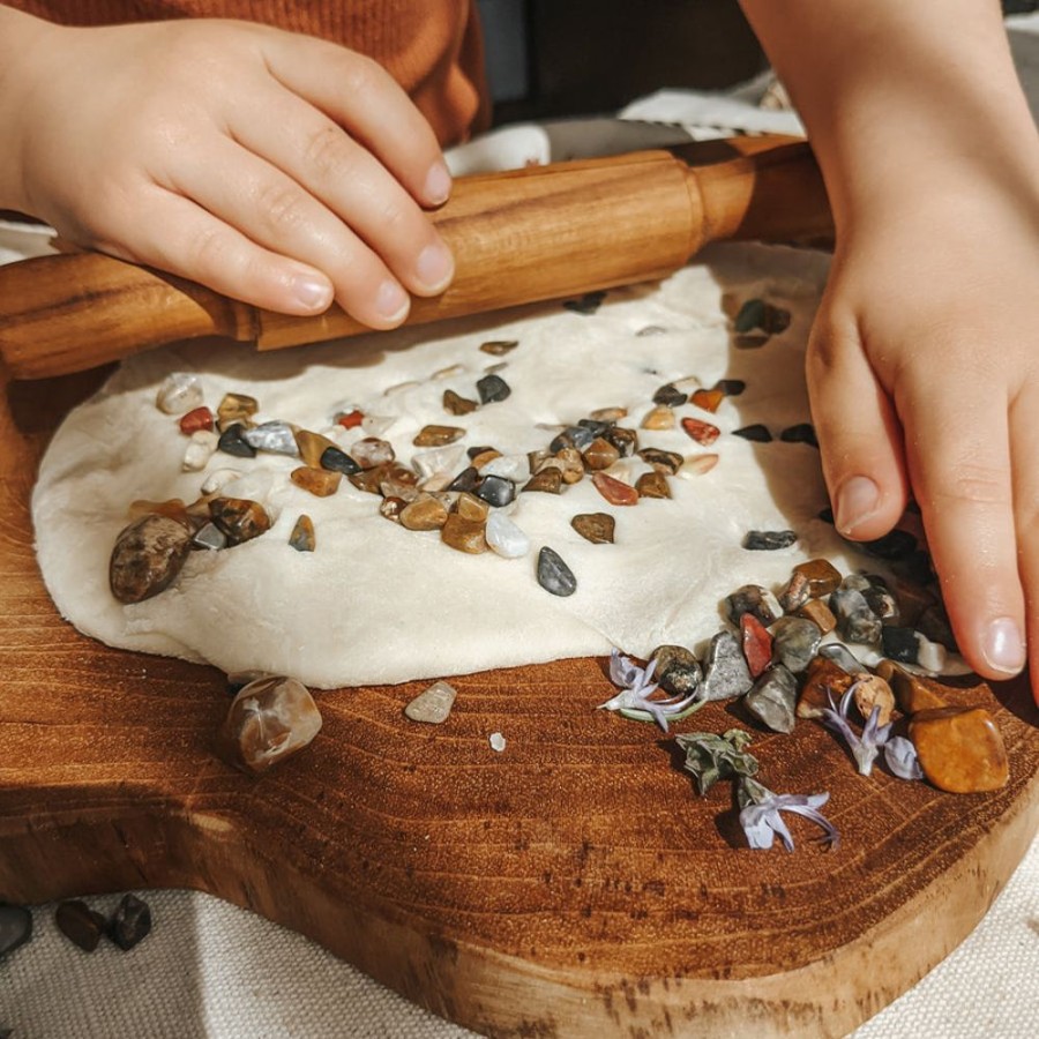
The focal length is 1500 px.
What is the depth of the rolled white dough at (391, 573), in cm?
33.0
